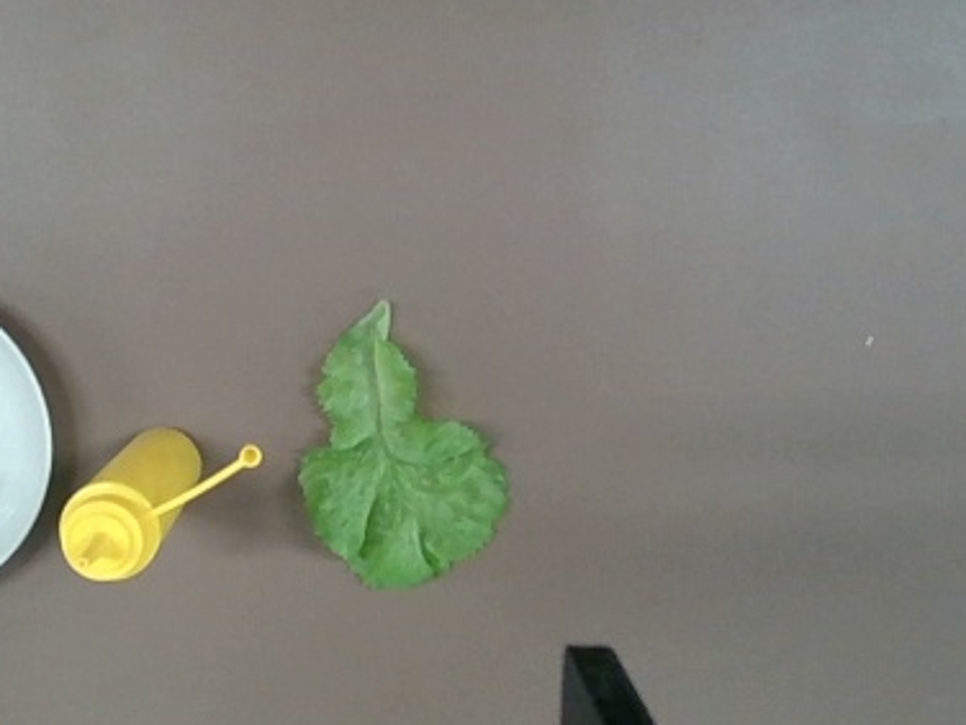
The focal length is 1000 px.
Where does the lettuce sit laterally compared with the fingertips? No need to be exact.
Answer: Right by 0.05m
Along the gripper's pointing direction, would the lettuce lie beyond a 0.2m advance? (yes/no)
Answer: Yes
